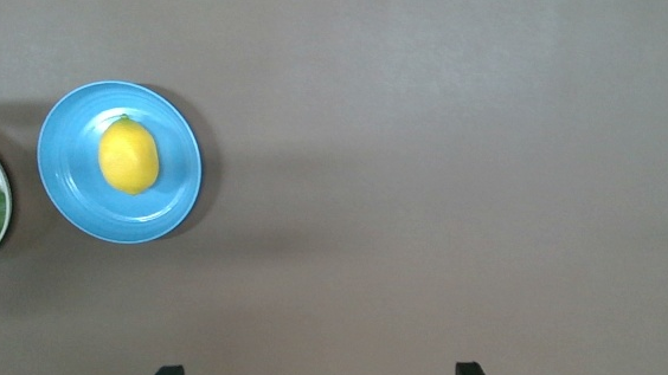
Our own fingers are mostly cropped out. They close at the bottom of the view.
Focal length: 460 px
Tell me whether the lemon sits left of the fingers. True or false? True
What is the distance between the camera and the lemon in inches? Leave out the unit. 20.1
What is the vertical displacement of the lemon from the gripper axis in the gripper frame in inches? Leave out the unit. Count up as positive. 2.4
